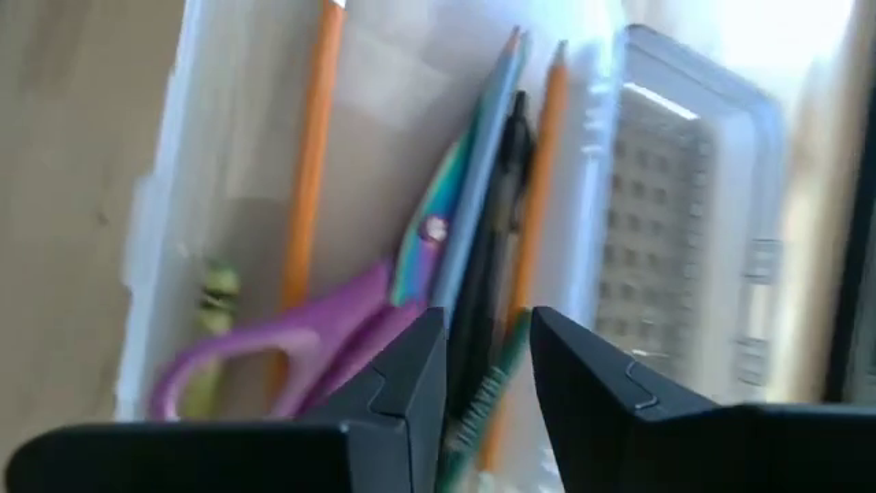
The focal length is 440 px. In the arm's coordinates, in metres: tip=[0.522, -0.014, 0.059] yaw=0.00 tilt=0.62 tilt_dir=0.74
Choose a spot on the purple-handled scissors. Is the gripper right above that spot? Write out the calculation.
Purple-handled scissors: at (333, 333)
Spot straight below the gripper: (397, 305)
Offset right in the image ≈ -0.029 m
Offset up in the image ≈ -0.006 m
Image right, in the arm's axes = (cos(yaw), sin(yaw)) = (cos(0.00), sin(0.00)) = (1.000, 0.000)
Image up, in the arm's axes = (-sin(yaw), cos(yaw)) = (0.000, 1.000)
Move = offset right × image right + offset up × image up = -0.029 × (1.000, 0.000) + (-0.006) × (0.000, 1.000) = (-0.029, -0.006) m
Goal = tip + move = (0.522, -0.014) + (-0.029, -0.006) = (0.493, -0.020) m
Length of the move = √((-0.029)² + (-0.006)²) = 0.030 m
Lined up (within 0.02 m)? 0.030 ≥ 0.02, so no
